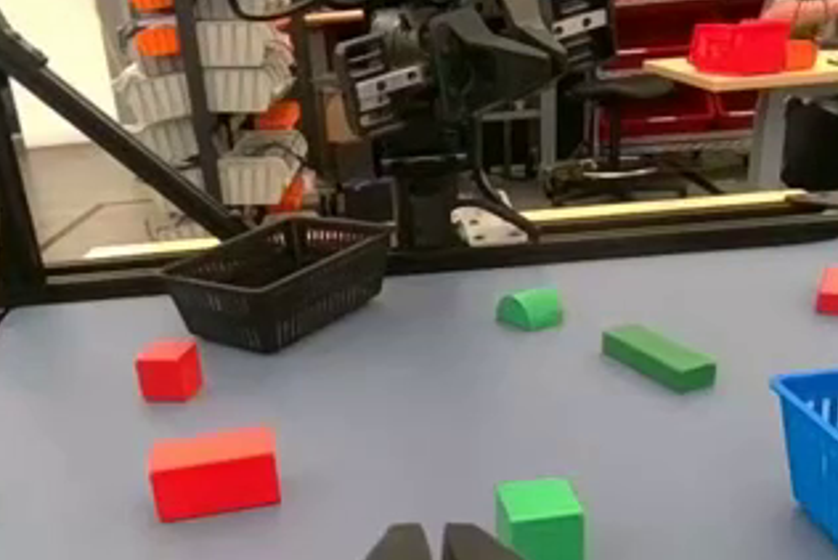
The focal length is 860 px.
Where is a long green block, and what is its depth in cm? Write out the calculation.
Pixel: (637, 349)
Edge pixels: (605, 334), (711, 382)
Span in the image = √((711 − 605)² + (382 − 334)²) = 116 px
Actual span ≈ 7.1 cm
Distance from the camera = focal length × actual span ÷ span in the image = 860 × 7.1 ÷ 116 = 52.6 cm
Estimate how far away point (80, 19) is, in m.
4.863
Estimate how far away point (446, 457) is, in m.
0.437
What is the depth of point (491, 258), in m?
0.709
